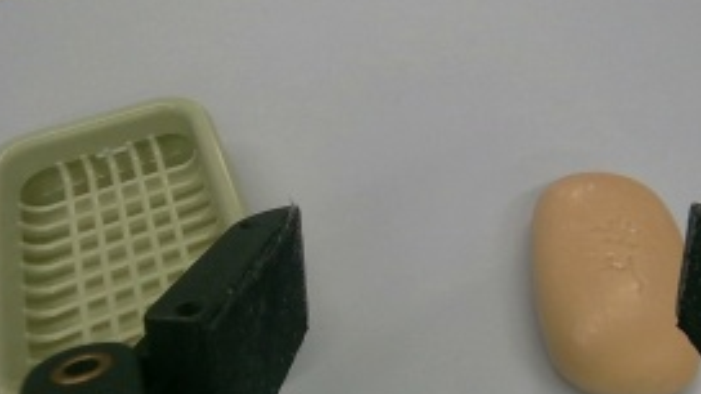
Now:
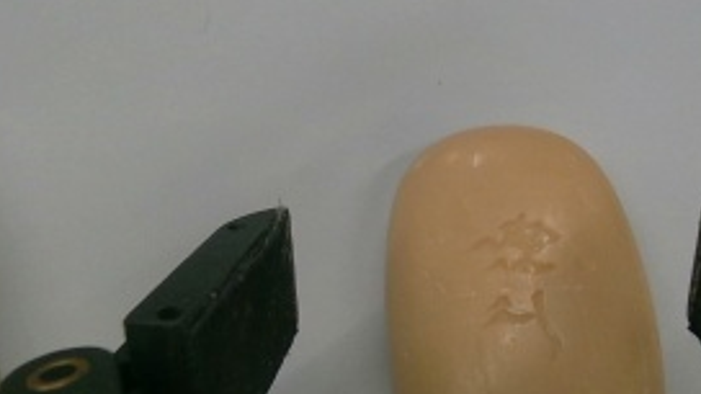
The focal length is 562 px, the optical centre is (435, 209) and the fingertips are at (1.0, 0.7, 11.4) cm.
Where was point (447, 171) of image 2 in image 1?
[570, 192]
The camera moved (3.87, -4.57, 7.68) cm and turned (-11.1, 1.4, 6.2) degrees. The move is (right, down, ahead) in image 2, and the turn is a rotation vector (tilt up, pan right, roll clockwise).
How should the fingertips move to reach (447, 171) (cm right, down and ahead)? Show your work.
Match in image 1: (570, 192)
Lens distortion: small
With the camera's turn undone = (570, 192) rotated by (11.1, -1.4, -6.2) degrees = (550, 67)
Parallax in y = 67 - 171 = -104 px
Pixels from centre = 67 - 209 = -142 px
Depth = (focal length × move down - pixels from centre × move ahead) / parallax = (562 × (-4.57) - (-142) × 7.68) / (-104) = (-2568.34 - (-1090.56)) / (-104) = -1477.78 / (-104) = 14.2 cm
Right of the camera = (x - centre x) × depth / focal length = (447 - 435) × 14.2 / 562 = 0.3 cm
Down from the camera = (y - centre y) × depth / focal length = (171 - 209) × 14.2 / 562 = -1.0 cm
From the fingertips = (right, down, depth) - fingertips = (0.3, -1.0, 14.2) - (1.0, 0.7, 11.4) = (-0.7, -1.7, 2.8) cm
If I closed now, would that point be between the fingertips? no
